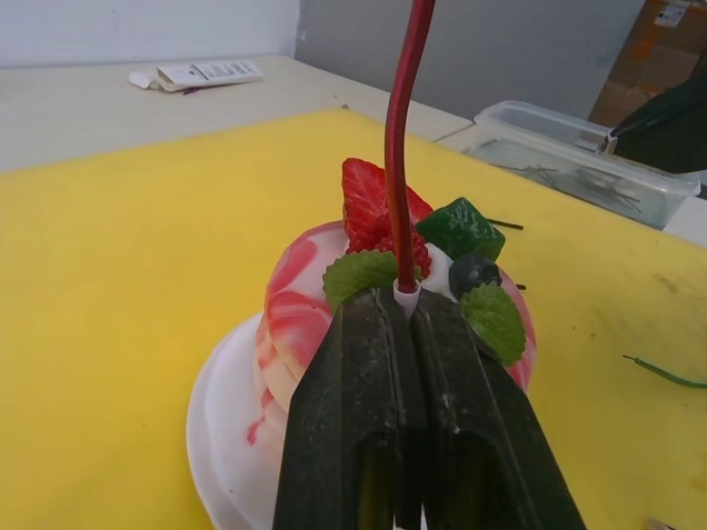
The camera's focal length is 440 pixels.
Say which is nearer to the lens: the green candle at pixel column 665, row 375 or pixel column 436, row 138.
The green candle at pixel column 665, row 375
